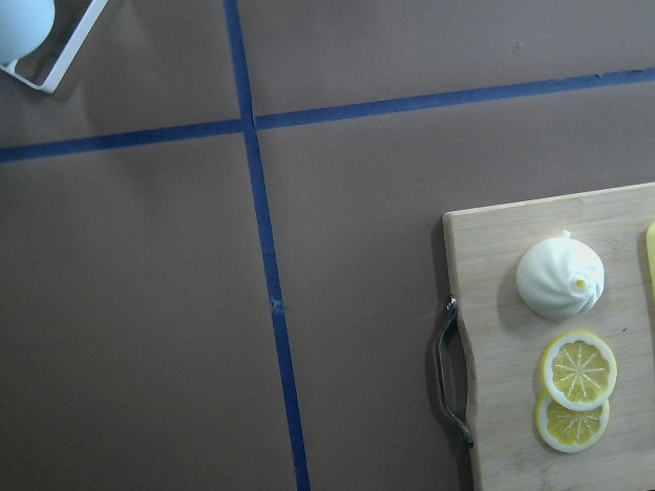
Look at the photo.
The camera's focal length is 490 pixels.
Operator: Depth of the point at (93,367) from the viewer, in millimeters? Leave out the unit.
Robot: 350
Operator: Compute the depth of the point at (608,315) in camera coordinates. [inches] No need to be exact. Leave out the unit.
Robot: 15
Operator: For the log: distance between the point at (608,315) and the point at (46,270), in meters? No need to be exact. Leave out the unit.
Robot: 0.41
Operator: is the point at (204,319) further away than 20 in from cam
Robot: no
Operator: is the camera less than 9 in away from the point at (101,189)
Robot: no
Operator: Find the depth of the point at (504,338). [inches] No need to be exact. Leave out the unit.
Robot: 14
